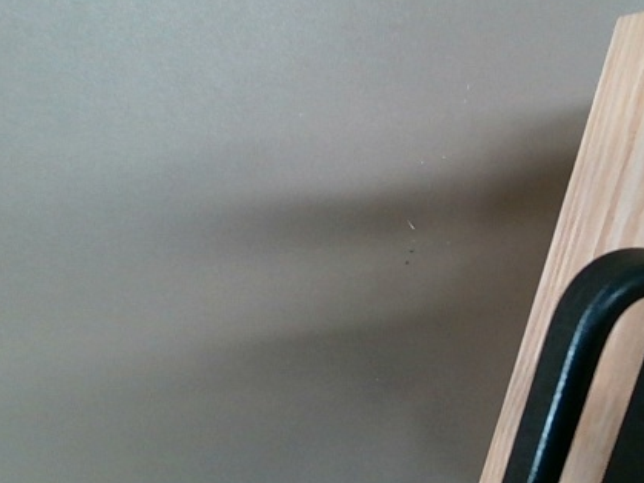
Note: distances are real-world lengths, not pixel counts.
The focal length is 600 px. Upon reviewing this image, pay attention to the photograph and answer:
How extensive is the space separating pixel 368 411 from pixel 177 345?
13.1 cm

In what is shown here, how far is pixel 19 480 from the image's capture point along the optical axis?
0.387m

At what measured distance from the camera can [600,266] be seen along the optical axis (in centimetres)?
11.9

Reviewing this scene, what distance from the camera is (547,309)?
0.661ft

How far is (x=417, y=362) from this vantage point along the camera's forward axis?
0.387 metres

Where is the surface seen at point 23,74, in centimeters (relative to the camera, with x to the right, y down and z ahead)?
(-15.4, -8.6, 33.4)

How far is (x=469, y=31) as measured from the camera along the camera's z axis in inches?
13.44

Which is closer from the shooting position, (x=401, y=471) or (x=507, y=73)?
(x=507, y=73)

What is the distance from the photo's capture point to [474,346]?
1.268ft

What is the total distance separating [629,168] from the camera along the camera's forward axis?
0.571 ft

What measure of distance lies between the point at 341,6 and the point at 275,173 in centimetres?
9.8

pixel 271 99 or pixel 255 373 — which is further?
pixel 255 373

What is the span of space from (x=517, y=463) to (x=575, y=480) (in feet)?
0.186

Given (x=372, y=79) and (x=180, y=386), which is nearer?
(x=372, y=79)

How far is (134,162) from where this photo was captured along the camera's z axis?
348 millimetres

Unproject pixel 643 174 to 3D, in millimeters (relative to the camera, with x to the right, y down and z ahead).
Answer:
(94, -20, 167)

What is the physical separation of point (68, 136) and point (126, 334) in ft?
0.387
